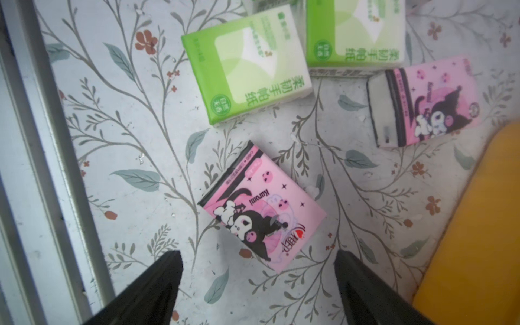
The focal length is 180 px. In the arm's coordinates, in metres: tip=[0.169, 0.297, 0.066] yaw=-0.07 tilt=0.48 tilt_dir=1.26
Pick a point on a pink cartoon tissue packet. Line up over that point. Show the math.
Pink cartoon tissue packet: at (255, 200)
Going straight down, the gripper lands at: (253, 240)
Gap right in the image ≈ 0.000 m
Gap up in the image ≈ 0.026 m
Image right, in the arm's axes = (cos(yaw), sin(yaw)) = (cos(-0.07), sin(-0.07)) = (0.998, -0.070)
Image up, in the arm's axes = (-sin(yaw), cos(yaw)) = (0.070, 0.998)
Move = gap right * image right + gap up * image up = 0.000 * (0.998, -0.070) + 0.026 * (0.070, 0.998) = (0.002, 0.026) m
Target = tip + move = (0.169, 0.297) + (0.002, 0.026) = (0.171, 0.323) m
Distance to move = sqrt(0.002^2 + 0.026^2) = 0.026 m
Lined up before moving (within 0.02 m)? 0.026 >= 0.02, so no
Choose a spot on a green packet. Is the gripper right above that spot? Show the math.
Green packet: at (246, 57)
Going straight down, the gripper lands at: (253, 240)
Gap right in the image ≈ -0.006 m
Gap up in the image ≈ 0.111 m
Image right, in the arm's axes = (cos(yaw), sin(yaw)) = (cos(-0.07), sin(-0.07)) = (0.998, -0.070)
Image up, in the arm's axes = (-sin(yaw), cos(yaw)) = (0.070, 0.998)
Move = gap right * image right + gap up * image up = -0.006 * (0.998, -0.070) + 0.111 * (0.070, 0.998) = (0.002, 0.111) m
Target = tip + move = (0.169, 0.297) + (0.002, 0.111) = (0.171, 0.408) m
Distance to move = sqrt(0.002^2 + 0.111^2) = 0.111 m
Lined up (within 0.02 m)? 0.111 >= 0.02, so no
